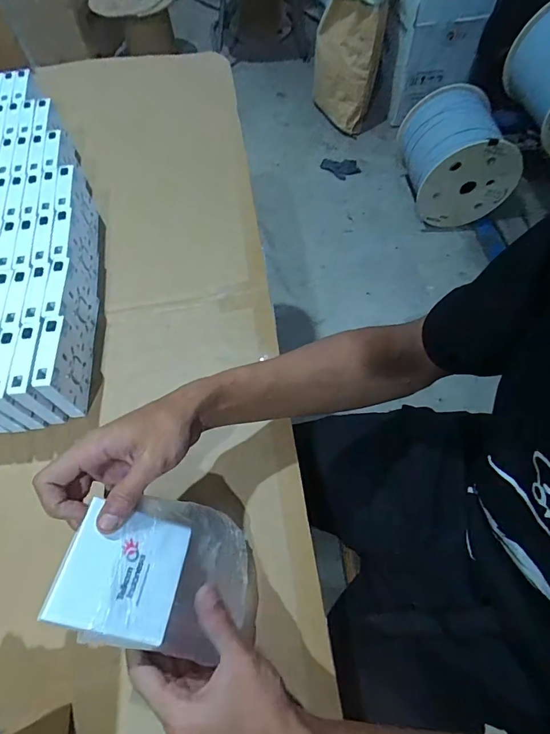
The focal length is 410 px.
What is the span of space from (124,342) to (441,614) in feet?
1.571

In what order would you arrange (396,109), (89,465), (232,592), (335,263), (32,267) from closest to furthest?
(89,465), (232,592), (32,267), (335,263), (396,109)

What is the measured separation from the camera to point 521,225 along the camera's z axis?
61.35 inches

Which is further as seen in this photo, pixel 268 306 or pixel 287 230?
pixel 287 230

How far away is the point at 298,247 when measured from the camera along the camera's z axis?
1518 millimetres

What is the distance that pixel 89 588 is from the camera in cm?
29.5

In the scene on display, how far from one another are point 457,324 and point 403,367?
2.64 inches

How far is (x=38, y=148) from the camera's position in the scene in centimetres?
58.8

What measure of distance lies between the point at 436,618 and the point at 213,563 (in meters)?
0.251

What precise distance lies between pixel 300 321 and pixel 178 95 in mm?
710

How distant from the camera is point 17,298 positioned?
0.469 m

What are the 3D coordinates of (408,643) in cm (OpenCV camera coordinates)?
(14.6, 30.1, 45.2)

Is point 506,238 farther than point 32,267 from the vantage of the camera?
Yes

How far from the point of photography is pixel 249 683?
0.985 ft

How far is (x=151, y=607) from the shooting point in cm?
30.7

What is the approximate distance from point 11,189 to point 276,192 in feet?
3.983

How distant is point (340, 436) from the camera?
57.0cm

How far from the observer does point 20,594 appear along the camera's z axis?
40.3cm

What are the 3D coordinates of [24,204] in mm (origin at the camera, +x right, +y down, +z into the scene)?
(-326, -211, 540)

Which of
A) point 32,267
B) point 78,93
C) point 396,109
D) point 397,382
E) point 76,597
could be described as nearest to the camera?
point 76,597

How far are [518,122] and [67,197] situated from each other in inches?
76.46

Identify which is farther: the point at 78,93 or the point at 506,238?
the point at 506,238

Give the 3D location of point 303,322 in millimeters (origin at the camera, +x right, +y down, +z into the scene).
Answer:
(93, -148, 1372)
